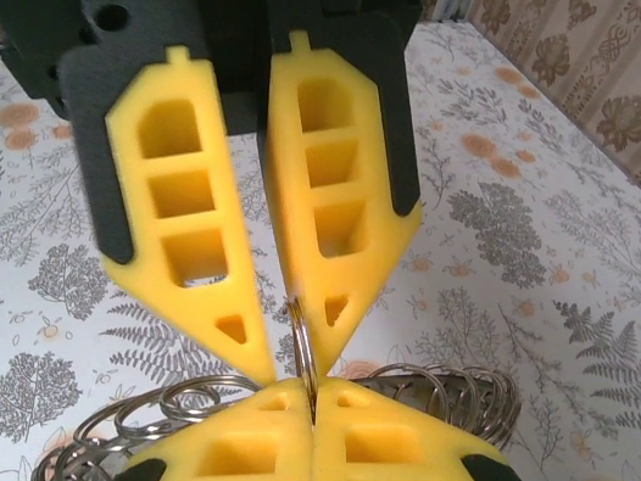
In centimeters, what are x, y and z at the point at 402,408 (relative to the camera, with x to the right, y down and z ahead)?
(1.3, 2.7, 7.8)

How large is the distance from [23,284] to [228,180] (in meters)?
0.346

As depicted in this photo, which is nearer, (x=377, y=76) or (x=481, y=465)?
(x=481, y=465)

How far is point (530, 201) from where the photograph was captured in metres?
0.498

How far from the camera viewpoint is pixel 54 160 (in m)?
0.440

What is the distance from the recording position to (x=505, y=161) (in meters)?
0.536

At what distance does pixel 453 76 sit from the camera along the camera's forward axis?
2.089 ft

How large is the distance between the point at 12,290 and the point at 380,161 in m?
0.361

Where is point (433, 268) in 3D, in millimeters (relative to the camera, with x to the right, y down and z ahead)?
(99, 24, 424)

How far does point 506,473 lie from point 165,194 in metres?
0.070

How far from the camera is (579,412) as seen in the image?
1.182 ft

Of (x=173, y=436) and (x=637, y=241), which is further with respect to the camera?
(x=637, y=241)

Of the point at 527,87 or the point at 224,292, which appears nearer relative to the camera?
the point at 224,292

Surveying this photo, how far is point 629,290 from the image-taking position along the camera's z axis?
1.448 ft

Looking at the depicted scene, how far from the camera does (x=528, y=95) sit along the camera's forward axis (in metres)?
0.633

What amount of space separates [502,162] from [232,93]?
0.468 m

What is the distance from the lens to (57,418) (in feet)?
0.993
